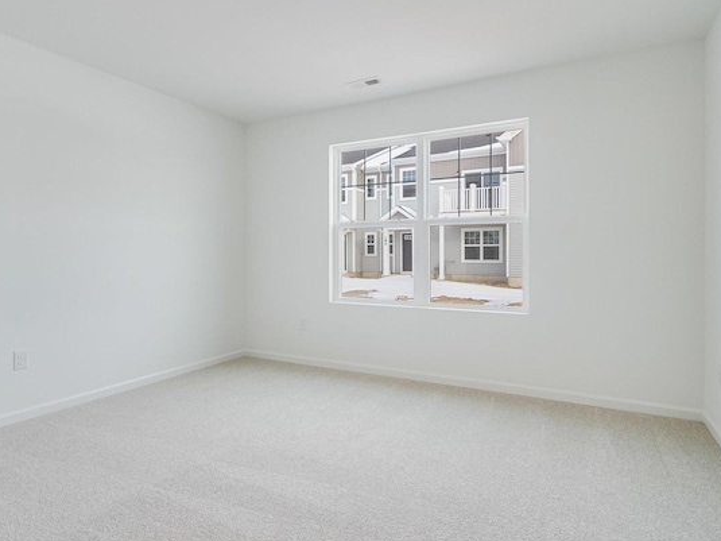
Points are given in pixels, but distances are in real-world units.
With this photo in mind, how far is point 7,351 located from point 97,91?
6.64 ft

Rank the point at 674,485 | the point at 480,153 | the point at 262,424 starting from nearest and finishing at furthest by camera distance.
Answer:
the point at 674,485
the point at 262,424
the point at 480,153

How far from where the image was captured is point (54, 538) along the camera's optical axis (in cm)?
173

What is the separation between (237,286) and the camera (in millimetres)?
4813

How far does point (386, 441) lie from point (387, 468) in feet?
1.10

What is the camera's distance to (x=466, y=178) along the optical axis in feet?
12.4

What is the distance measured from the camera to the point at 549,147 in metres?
3.26

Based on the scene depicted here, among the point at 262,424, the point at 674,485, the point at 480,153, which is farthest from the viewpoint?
the point at 480,153

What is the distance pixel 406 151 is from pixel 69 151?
2.69m

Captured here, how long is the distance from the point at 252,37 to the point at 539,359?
3103mm

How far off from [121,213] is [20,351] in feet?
4.06

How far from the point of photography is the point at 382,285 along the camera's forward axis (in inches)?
168

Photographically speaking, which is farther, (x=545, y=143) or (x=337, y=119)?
(x=337, y=119)

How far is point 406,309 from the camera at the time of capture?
12.9 feet

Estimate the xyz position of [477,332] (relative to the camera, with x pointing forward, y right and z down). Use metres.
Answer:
(3.58, 0.99, 0.52)

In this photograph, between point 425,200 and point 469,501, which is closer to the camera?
point 469,501

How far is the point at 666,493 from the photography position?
1935 millimetres

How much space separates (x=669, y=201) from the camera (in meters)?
2.85

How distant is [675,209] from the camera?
283 cm

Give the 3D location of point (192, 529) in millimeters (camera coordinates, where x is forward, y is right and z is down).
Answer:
(1773, -675, 1043)

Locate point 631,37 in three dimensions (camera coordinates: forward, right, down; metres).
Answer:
(2.79, 1.79, -1.54)

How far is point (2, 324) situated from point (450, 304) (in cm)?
327

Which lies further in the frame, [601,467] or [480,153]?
[480,153]
